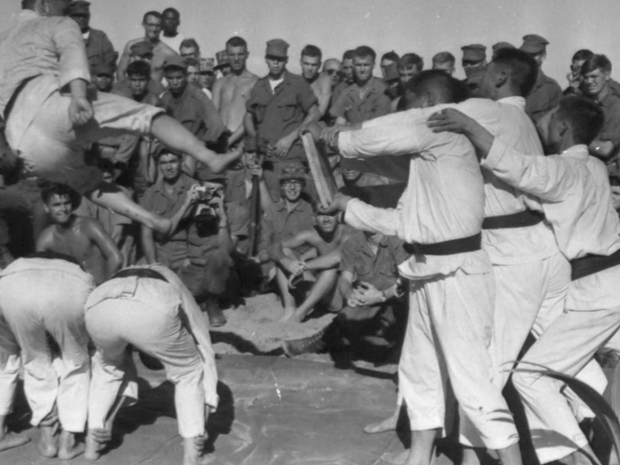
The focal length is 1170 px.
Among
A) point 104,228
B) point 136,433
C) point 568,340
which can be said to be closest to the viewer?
point 568,340

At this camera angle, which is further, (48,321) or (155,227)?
(155,227)

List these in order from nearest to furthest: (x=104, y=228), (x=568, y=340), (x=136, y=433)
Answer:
(x=568, y=340) < (x=136, y=433) < (x=104, y=228)

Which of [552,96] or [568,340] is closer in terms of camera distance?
[568,340]

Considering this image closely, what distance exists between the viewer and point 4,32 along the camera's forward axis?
641 cm

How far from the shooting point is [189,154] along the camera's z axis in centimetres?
622

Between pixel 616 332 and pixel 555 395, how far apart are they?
50 cm

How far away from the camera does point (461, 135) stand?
5.53 m

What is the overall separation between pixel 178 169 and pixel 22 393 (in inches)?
92.1

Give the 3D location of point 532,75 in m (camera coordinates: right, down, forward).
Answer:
(1.13, -0.79, 5.93)

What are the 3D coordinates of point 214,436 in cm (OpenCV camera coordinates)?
(-53, 114, 657)

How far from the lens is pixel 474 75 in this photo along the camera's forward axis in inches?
350

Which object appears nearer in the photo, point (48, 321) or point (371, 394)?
point (48, 321)

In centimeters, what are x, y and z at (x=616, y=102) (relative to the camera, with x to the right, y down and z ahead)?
(235, -100, 899)

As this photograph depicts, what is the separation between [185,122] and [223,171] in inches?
146

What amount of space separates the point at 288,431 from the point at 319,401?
1.87 feet

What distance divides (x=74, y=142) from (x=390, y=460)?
236cm

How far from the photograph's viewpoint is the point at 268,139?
32.0 feet

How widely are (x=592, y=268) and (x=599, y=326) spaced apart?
11.1 inches

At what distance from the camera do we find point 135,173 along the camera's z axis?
966cm

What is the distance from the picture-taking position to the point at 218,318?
28.3 feet

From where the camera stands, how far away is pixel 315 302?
27.9ft

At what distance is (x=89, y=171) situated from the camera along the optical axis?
6688 millimetres
